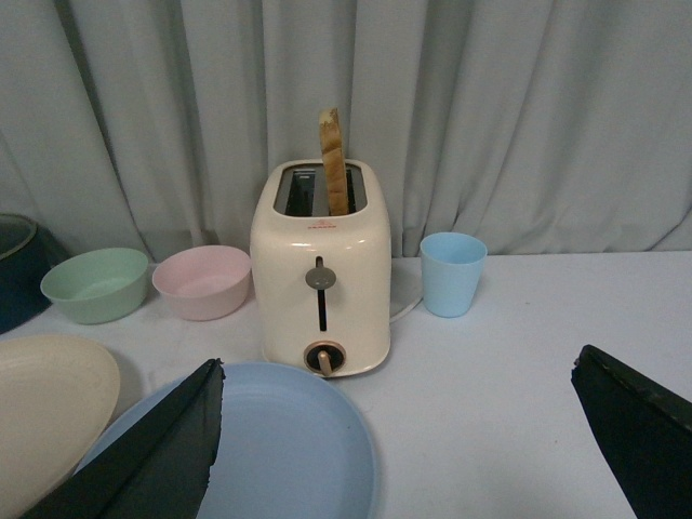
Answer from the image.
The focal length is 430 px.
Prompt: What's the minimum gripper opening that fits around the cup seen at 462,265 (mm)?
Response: 66 mm.

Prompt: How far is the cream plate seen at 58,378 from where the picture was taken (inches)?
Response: 17.1 in.

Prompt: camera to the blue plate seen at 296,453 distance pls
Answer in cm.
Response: 36.2 cm.

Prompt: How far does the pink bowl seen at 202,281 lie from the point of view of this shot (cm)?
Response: 58.2 cm.

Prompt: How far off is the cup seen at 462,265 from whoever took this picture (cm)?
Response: 46.9 cm.

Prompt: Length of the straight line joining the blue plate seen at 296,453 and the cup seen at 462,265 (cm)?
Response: 25.5 cm.

